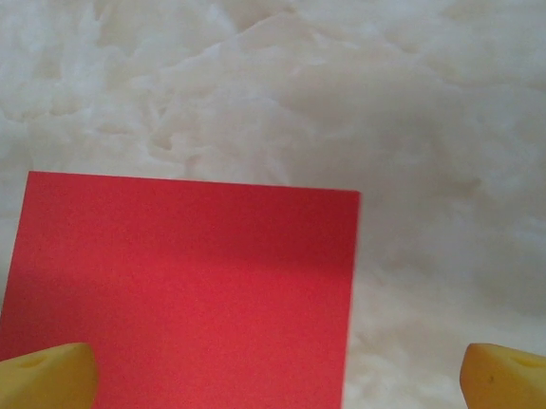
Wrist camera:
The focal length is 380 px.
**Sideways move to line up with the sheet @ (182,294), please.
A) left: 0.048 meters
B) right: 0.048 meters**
A

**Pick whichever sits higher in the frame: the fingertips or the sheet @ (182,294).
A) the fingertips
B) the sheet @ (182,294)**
B

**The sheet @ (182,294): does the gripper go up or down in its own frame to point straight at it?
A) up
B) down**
B

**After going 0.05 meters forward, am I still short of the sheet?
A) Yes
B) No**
A

